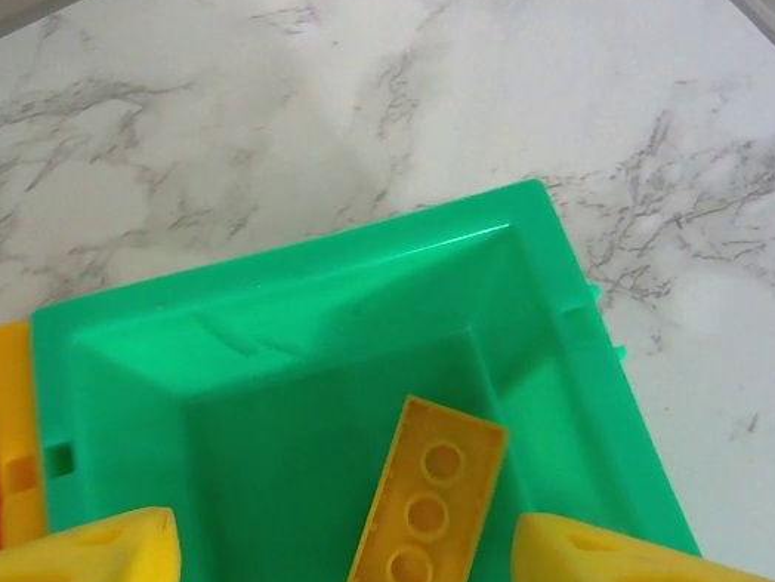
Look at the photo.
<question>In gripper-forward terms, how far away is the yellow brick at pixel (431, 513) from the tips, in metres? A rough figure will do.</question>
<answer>0.06</answer>
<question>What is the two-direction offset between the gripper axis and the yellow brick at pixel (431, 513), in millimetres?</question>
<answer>24 to the right, 49 down</answer>
